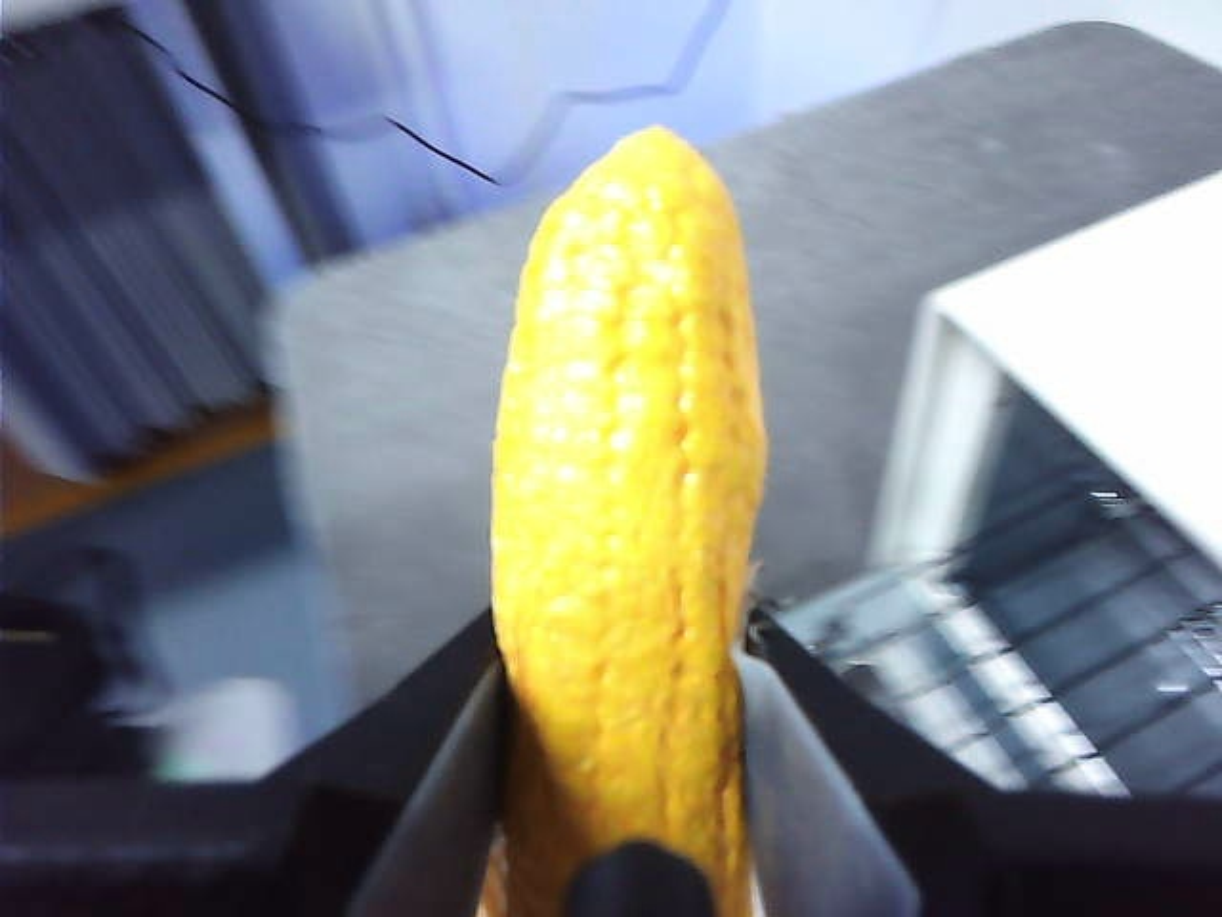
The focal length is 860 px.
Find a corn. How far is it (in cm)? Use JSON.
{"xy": [631, 425], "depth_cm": 9.6}
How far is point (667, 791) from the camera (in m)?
0.098
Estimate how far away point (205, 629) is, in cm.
158.2
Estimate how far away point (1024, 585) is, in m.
0.388
